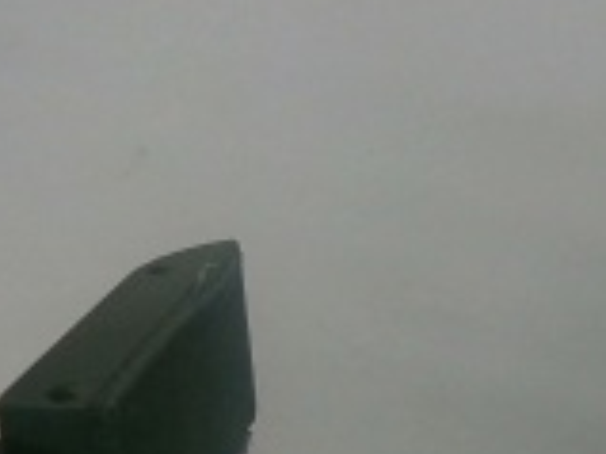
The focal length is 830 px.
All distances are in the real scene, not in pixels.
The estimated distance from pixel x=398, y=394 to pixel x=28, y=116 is 11.1 centimetres.
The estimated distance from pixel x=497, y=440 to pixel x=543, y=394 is 1.1 centimetres.
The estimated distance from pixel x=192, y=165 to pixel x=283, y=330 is 4.7 centimetres.
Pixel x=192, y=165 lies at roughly 18.5 centimetres from the camera.
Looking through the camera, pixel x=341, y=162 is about 17.7 centimetres away.
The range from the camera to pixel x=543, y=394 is 13.6 centimetres.
